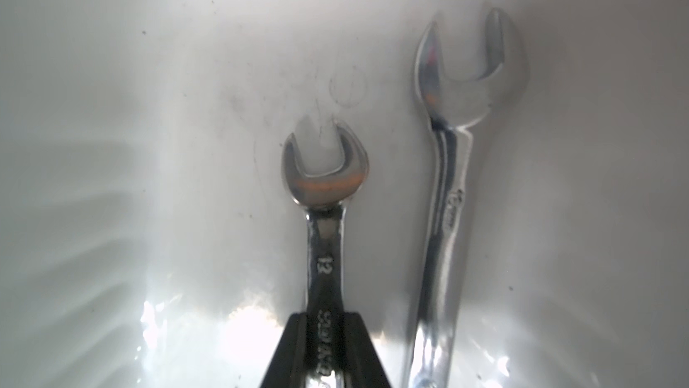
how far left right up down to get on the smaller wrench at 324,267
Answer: right: 0.2 inches and up: 1.0 inches
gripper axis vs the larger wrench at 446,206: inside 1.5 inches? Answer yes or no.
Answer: no
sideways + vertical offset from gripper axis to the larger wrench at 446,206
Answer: right: 1.7 inches and up: 1.5 inches
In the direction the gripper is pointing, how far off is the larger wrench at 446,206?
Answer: around 0.5 inches
